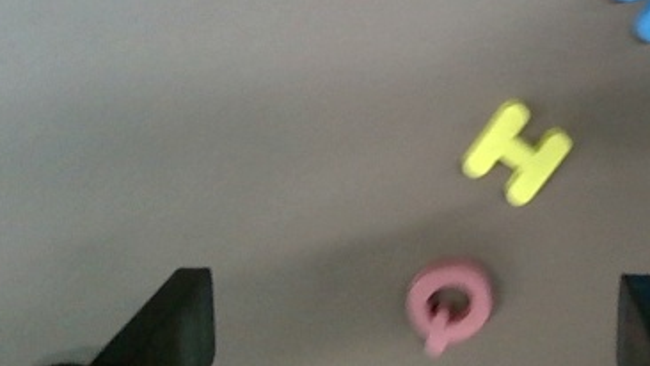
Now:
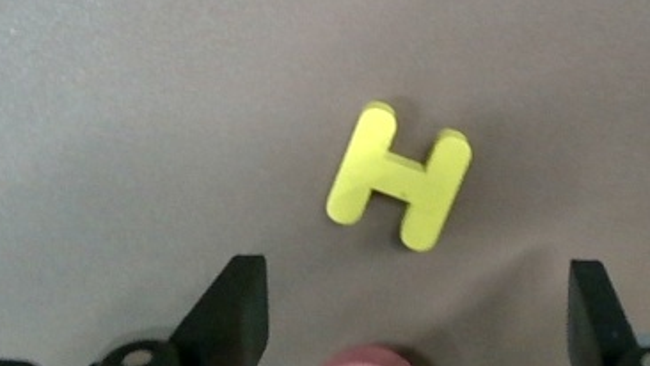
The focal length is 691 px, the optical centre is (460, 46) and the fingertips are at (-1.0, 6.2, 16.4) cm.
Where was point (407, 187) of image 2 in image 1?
[521, 162]
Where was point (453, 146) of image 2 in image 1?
[558, 141]
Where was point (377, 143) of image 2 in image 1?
[508, 129]
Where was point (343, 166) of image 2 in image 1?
[480, 138]
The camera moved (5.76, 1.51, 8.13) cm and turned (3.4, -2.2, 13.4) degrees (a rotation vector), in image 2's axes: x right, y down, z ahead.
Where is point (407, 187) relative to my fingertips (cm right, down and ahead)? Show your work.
Match in image 1: (521, 162)
Lens distortion: small
Without the rotation = (521, 162) rotated by (-3.4, 2.2, -13.4) degrees = (579, 184)
Parallax in x = 579 - 407 = 172 px
Pixels from centre = 579 - 460 = 119 px
Depth = (focal length * move right - pixels from centre * move ahead) / parallax = (691 * 5.76 - 119 * 8.13) / 172 = (3980.16 - 967.47) / 172 = 3012.69 / 172 = 17.5 cm
Right of the camera = (x - centre x) * depth / focal length = (407 - 460) * 17.5 / 691 = -1.3 cm
Down from the camera = (y - centre y) * depth / focal length = (187 - 46) * 17.5 / 691 = 3.6 cm
From the fingertips = (right, down, depth) - fingertips = (-1.3, 3.6, 17.5) - (-1.0, 6.2, 16.4) = (-0.3, -2.6, 1.1) cm
If I closed now, would that point be between the fingertips? no
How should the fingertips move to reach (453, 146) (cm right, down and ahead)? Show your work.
Match in image 1: (558, 141)
Lens distortion: small
Without the rotation = (558, 141) rotated by (-3.4, 2.2, -13.4) degrees = (611, 155)
Parallax in x = 611 - 453 = 158 px
Pixels from centre = 611 - 460 = 151 px
Depth = (focal length * move right - pixels from centre * move ahead) / parallax = (691 * 5.76 - 151 * 8.13) / 158 = (3980.16 - 1227.63) / 158 = 2752.53 / 158 = 17.4 cm
Right of the camera = (x - centre x) * depth / focal length = (453 - 460) * 17.4 / 691 = -0.2 cm
Down from the camera = (y - centre y) * depth / focal length = (146 - 46) * 17.4 / 691 = 2.5 cm
From the fingertips = (right, down, depth) - fingertips = (-0.2, 2.5, 17.4) - (-1.0, 6.2, 16.4) = (0.8, -3.7, 1.0) cm
If I closed now, would that point be between the fingertips? no
